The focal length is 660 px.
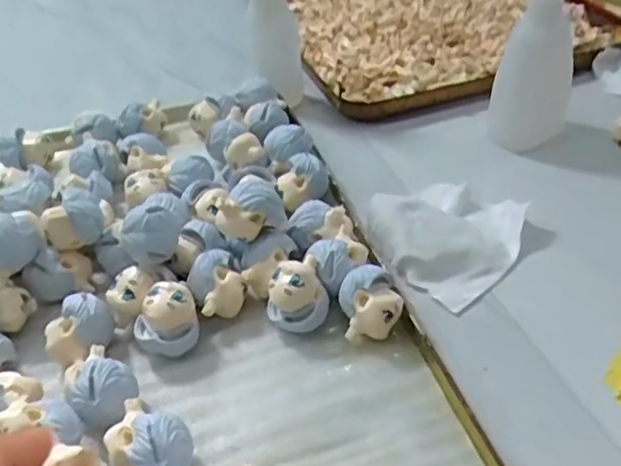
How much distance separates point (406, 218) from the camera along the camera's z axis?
29.5cm

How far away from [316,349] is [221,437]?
5.0cm

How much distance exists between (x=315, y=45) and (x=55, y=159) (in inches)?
7.11

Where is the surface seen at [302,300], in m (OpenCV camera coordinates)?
(-0.003, 0.026, 0.251)

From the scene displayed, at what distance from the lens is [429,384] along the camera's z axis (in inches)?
9.60

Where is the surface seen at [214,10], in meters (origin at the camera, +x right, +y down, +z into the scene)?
(-0.075, -0.174, 0.519)

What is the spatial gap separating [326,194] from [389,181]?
41 millimetres

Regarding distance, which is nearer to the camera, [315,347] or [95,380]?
[95,380]

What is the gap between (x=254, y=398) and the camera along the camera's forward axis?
0.241 meters

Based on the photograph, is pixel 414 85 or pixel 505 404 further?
pixel 414 85

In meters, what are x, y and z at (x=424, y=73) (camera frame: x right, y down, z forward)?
(0.068, -0.095, 0.395)

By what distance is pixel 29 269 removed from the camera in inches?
10.90

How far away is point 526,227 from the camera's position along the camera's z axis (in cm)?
30.4

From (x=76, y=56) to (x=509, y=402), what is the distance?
41.4 centimetres

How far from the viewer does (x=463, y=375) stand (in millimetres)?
248

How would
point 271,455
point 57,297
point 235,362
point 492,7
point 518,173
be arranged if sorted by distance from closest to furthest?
point 271,455 → point 235,362 → point 57,297 → point 518,173 → point 492,7

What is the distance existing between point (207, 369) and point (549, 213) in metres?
0.171

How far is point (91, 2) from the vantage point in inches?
22.86

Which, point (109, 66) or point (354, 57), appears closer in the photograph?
point (354, 57)

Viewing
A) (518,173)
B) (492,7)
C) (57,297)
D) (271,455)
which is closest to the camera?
(271,455)

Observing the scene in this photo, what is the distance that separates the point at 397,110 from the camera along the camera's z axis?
38.4 cm

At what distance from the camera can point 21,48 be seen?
1.703ft

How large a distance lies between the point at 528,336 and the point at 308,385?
0.296 ft
